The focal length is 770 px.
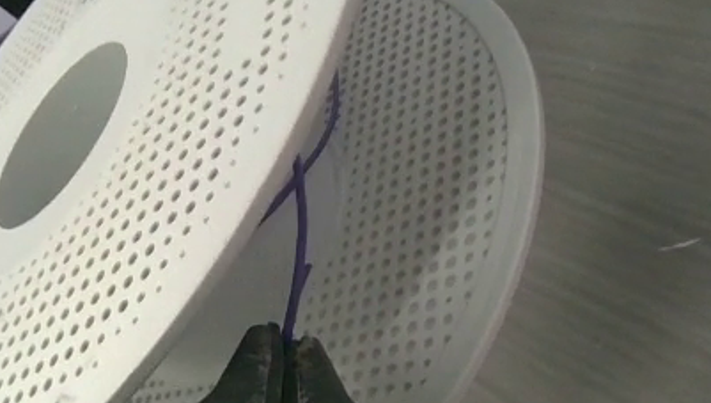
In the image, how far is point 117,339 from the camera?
11.9cm

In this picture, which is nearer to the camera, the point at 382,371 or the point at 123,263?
the point at 123,263

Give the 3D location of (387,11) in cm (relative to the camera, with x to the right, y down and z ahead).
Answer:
(0.9, -5.5, 22.9)

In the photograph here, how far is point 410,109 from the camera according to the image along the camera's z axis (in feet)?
0.65

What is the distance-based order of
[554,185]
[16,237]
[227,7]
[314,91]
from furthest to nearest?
1. [554,185]
2. [16,237]
3. [227,7]
4. [314,91]

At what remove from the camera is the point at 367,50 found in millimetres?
224

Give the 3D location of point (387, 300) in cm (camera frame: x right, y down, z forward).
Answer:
(0.7, 2.2, 16.8)

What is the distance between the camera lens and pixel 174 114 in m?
0.14

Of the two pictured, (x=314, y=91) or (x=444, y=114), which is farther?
(x=444, y=114)

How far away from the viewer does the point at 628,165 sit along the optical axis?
1.805 feet

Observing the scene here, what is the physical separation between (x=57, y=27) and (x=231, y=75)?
4.65 inches

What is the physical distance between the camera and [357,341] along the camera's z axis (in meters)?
0.17

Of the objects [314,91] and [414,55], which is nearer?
[314,91]

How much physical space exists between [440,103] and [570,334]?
36.4 centimetres

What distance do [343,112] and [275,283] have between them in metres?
0.05

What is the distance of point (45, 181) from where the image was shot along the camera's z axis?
8.07 inches

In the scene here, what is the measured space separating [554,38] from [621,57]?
0.239 feet

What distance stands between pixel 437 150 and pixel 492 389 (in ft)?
1.27

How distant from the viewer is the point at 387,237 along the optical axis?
0.584 ft

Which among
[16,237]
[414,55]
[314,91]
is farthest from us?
[414,55]

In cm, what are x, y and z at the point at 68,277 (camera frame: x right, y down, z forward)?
(-5.4, 1.4, 14.1)

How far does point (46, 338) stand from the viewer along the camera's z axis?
135 millimetres

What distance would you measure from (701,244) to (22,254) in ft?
1.42
